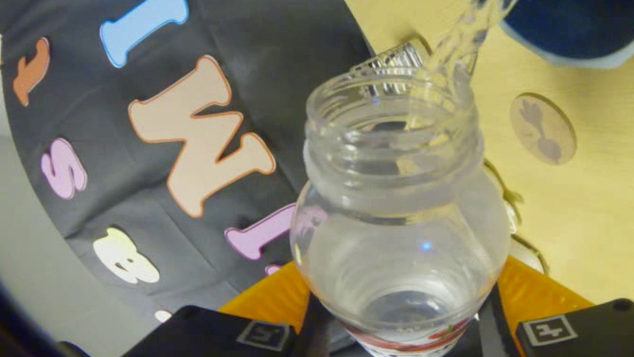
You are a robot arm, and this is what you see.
Tell me: pixel 240,22 or pixel 451,315, which is nearer the camera?
Pixel 451,315.
Is pixel 268,34 or pixel 362,264 the nearer one?
Pixel 362,264.
Camera-wise, pixel 329,239 or pixel 229,127, which is closer?
Pixel 329,239.
Compute the depth of pixel 564,303 in camera coordinates. I need it in centimeters.
7.3 cm.
Using depth, how far is pixel 268,34 from pixel 564,303 in centimeters?
77.0 cm.
